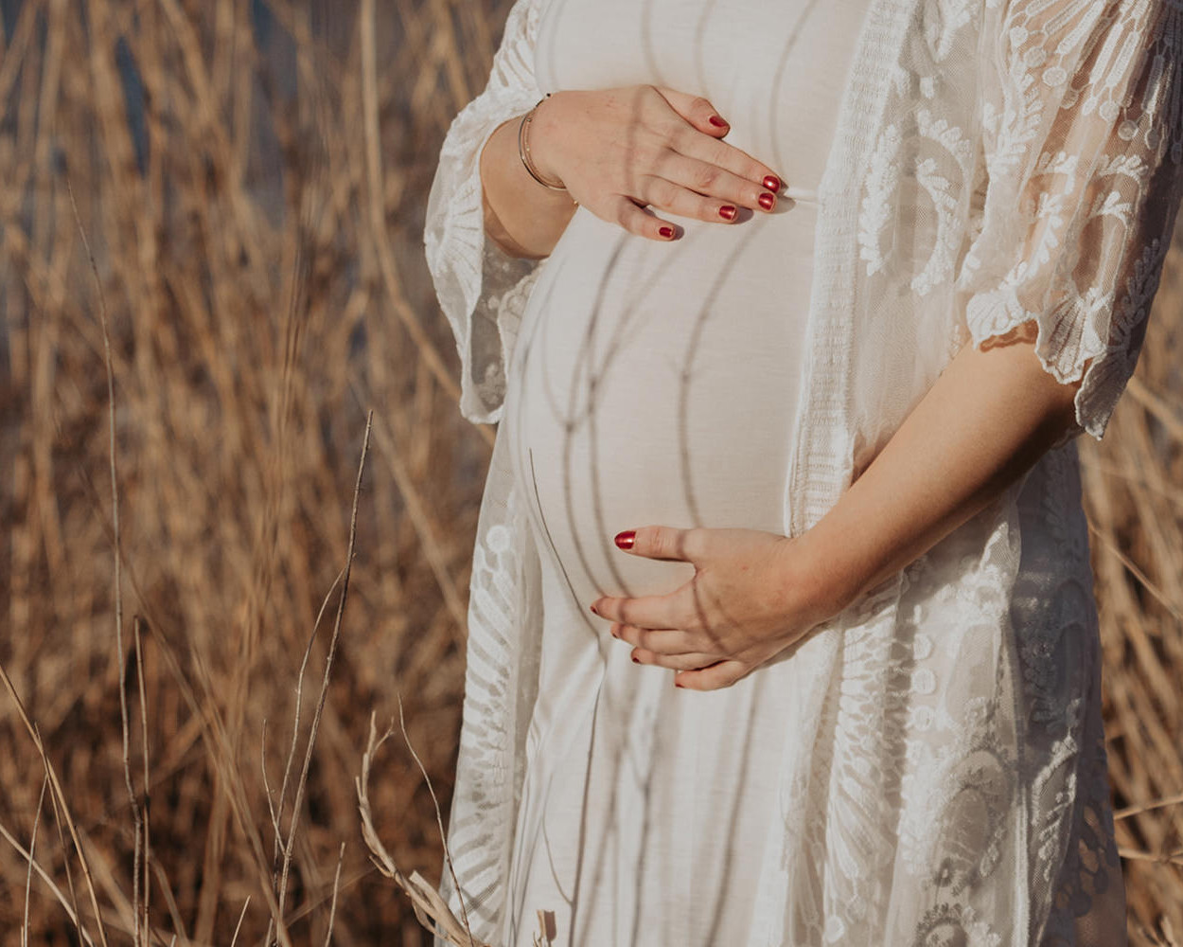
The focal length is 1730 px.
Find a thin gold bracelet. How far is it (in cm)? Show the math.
Position in the image: (526, 148)
Edges: (525, 114), (543, 186)
Span in pixels = √((543 - 525)² + (186 - 114)²) = 74 px
Actual span ≈ 5.7 cm
Depth = focal length · actual span / span in pixels = 1730 · 5.7 / 74 = 133.3 cm
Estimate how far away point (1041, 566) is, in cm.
113.5
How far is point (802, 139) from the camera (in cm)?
111.8
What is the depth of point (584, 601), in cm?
122.8
